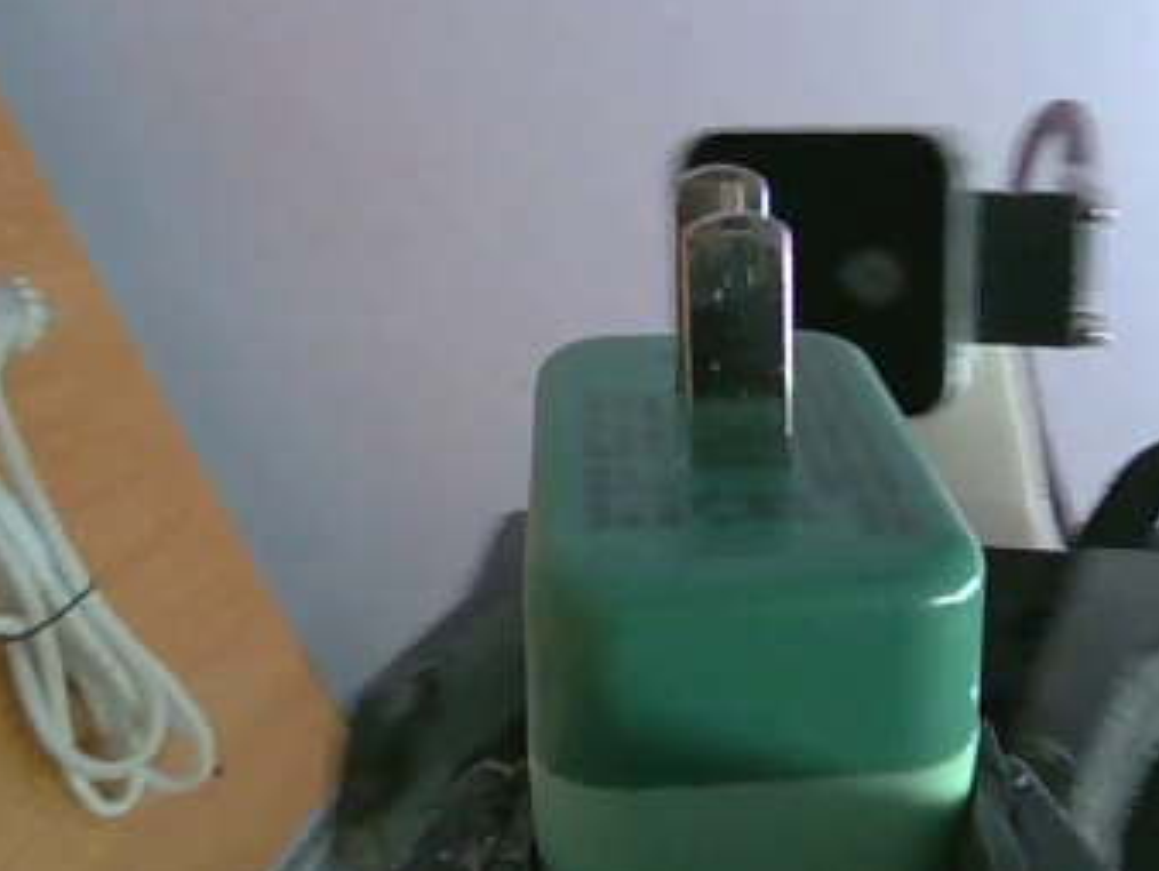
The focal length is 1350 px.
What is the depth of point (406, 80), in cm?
69.5
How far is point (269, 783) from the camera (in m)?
0.625
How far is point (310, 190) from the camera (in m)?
0.708
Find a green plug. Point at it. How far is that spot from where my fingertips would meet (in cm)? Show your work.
Where the fingertips would meet: at (745, 835), depth ≈ 9.5 cm
Green plug: at (752, 557), depth ≈ 7.2 cm
Forward = object depth − fingertip depth = 7.2 − 9.5 = -2.3 cm
Right of the fingertips ≈ 0.0 cm
Down from the fingertips ≈ -2.3 cm
Total distance = √(forward² + right² + down²) = √((-2.3)² + 0.0² + (-2.3)²) = 3.3 cm
